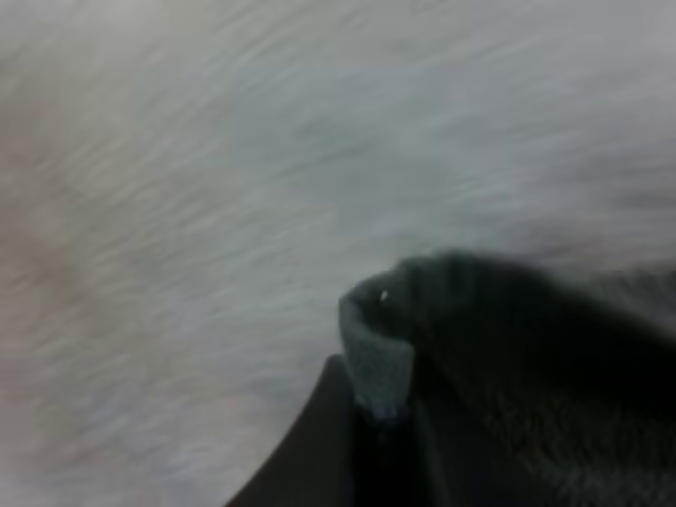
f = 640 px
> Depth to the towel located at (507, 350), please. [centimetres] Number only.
20.9
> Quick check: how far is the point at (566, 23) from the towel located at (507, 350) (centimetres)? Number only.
10.5
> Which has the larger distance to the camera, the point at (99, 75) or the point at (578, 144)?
point at (99, 75)
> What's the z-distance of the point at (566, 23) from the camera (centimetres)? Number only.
20.4
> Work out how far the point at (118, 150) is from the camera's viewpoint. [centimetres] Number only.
26.7
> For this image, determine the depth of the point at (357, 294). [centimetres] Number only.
21.6
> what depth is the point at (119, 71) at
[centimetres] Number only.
27.4
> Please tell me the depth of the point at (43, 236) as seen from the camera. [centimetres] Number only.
26.9
